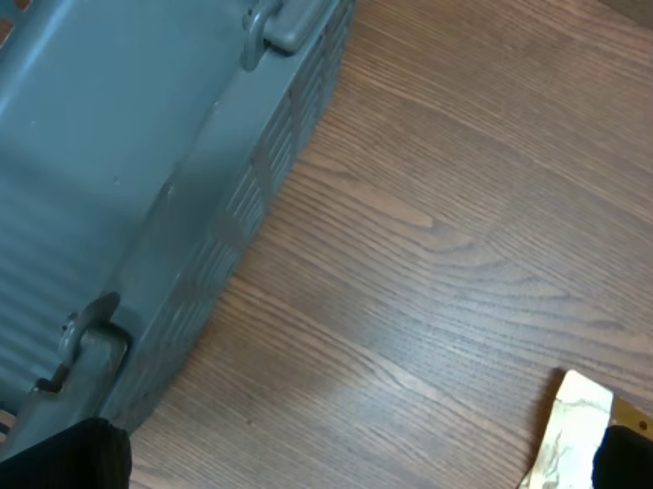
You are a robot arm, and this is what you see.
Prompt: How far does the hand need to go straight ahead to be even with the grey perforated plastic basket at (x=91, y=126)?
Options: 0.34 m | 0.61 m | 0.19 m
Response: 0.34 m

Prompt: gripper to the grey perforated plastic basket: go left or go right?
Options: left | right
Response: left

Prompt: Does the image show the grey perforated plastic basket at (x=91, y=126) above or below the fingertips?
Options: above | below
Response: above

